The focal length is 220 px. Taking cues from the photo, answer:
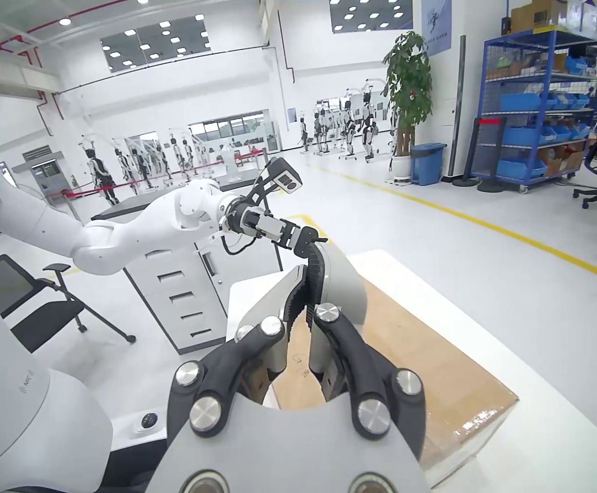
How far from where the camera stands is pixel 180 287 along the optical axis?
103.6 centimetres

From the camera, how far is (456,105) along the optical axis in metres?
2.458

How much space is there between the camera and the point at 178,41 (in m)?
4.043

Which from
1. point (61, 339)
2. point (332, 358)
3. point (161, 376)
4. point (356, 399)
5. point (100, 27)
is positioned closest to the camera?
point (356, 399)

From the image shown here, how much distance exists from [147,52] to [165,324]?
5402 mm

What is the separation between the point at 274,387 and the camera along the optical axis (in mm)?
294

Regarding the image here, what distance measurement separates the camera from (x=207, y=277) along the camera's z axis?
1036mm

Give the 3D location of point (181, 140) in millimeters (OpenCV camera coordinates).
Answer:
(-2257, -2174, 4494)

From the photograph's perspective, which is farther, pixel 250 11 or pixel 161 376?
pixel 250 11

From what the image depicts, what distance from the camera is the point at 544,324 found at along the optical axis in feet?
3.626

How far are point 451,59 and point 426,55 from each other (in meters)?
0.330

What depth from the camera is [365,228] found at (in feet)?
7.353

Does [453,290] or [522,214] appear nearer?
[453,290]

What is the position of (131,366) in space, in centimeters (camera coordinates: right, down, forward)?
(-90.7, 64.7, 126.7)

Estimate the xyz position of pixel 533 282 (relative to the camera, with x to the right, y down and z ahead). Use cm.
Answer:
(148.5, 19.4, 135.3)

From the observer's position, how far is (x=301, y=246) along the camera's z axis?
0.421 meters

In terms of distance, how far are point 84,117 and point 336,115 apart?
4955 millimetres

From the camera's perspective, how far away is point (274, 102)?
4.904m

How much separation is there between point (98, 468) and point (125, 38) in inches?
239.66

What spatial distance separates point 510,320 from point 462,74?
8.492ft

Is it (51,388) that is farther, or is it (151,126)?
(151,126)

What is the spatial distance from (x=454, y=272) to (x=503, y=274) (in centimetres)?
29.3

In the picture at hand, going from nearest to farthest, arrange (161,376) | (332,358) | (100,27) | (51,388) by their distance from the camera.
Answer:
1. (332,358)
2. (51,388)
3. (161,376)
4. (100,27)
